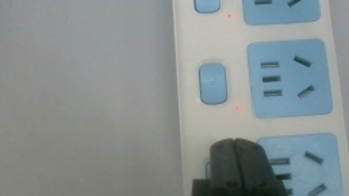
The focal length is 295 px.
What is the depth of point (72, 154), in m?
0.154
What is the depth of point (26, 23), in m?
0.163
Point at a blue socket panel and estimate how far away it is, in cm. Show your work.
Pixel: (290, 79)
Endpoints: (250, 81), (328, 75)
Size in the image = sqrt((328 - 250)**2 + (81 - 75)**2) = 78 px
True size ~ 3.4 cm
Depth = focal length * true size / size in the image = 295 * 3.4 / 78 = 12.9 cm
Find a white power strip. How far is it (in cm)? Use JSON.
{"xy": [192, 62], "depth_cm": 13.2}
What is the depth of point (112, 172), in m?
0.152
